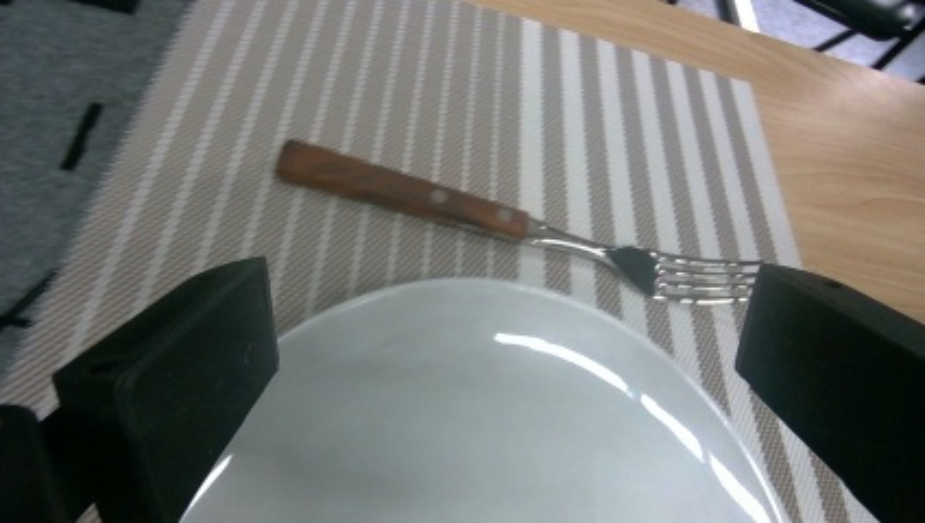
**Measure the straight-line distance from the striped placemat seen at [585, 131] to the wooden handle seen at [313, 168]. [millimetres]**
roughly 134 millimetres

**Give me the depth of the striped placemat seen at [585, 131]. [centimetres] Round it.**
The striped placemat seen at [585, 131] sits about 24 centimetres away.

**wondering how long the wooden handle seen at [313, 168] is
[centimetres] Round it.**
I make the wooden handle seen at [313, 168] about 10 centimetres.

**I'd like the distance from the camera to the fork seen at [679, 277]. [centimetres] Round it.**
Estimated at 21 centimetres.

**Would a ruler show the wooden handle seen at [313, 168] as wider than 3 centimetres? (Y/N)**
N

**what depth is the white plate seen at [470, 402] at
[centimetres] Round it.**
16 centimetres, roughly.

